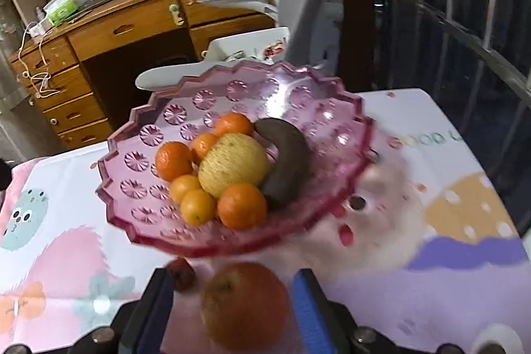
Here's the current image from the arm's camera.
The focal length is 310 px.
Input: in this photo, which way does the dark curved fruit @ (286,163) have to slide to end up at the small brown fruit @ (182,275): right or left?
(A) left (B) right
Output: (A) left
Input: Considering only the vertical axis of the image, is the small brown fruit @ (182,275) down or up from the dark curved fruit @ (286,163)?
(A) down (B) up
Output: (A) down
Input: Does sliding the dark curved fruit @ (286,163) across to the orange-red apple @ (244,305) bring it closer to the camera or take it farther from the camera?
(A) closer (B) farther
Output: (A) closer
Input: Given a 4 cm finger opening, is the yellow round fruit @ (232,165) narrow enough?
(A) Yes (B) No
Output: (B) No
